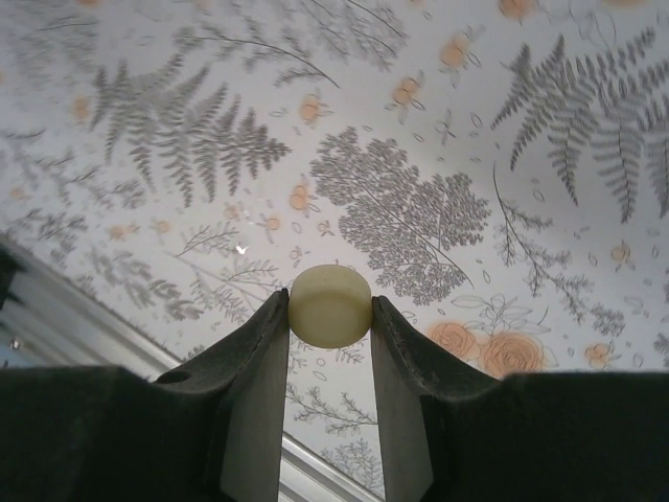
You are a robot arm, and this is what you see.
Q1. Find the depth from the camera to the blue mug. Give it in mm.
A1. I don't see a blue mug.

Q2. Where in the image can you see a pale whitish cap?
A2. (330, 309)

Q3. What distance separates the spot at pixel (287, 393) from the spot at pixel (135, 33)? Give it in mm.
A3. 284 mm

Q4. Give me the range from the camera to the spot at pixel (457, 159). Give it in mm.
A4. 257 mm

